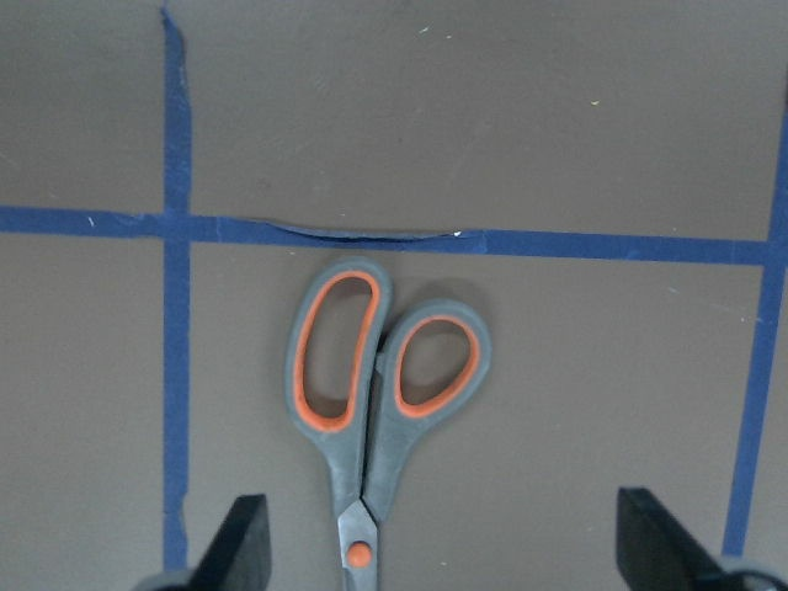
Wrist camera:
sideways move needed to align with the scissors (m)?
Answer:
Left 0.025 m
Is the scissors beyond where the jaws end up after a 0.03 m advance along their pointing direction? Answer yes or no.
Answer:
Yes
